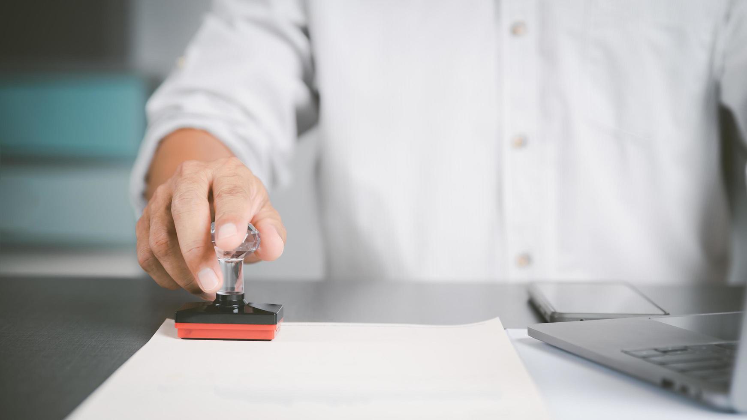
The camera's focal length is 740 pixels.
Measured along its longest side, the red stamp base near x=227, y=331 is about 6 centimetres.
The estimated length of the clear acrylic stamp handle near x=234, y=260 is 5 centimetres.
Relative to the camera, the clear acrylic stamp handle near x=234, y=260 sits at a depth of 49 centimetres.
